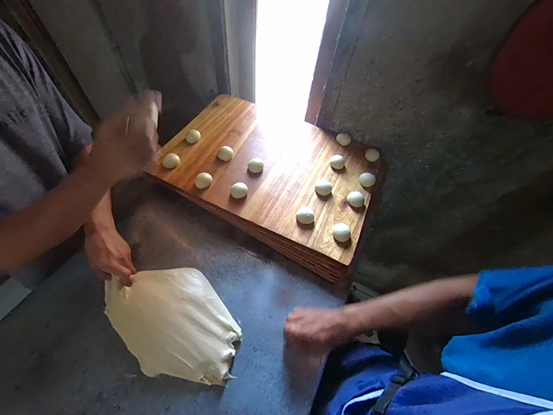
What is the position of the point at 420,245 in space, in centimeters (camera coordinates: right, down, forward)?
(63.6, 16.8, 103.7)

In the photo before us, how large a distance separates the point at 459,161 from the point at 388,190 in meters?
0.242

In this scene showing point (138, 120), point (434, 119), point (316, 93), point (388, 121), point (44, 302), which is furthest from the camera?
point (316, 93)

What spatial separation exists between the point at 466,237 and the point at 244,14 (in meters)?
1.103

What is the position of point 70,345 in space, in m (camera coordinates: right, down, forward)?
(-0.411, 0.275, 0.469)

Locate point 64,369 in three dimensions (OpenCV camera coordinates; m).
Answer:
(-0.401, 0.307, 0.447)

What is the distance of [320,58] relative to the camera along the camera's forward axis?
2.474 feet

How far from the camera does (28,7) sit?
998 mm

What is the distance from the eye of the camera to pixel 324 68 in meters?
0.739

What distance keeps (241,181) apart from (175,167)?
7.61 inches

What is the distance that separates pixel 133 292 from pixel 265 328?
0.951ft

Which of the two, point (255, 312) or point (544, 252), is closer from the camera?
point (255, 312)

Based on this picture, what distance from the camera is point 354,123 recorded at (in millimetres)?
761

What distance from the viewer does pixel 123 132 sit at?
342 mm

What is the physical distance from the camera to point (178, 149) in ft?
2.277

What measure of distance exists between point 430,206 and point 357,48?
599 millimetres

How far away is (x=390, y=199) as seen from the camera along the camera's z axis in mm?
935

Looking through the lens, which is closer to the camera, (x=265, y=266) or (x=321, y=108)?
(x=265, y=266)

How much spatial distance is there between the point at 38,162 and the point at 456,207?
3.857 ft

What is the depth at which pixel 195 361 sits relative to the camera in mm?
451

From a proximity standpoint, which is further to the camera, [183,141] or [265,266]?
[183,141]

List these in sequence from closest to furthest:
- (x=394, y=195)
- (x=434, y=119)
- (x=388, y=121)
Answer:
(x=434, y=119), (x=388, y=121), (x=394, y=195)

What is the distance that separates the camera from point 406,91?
0.640 meters
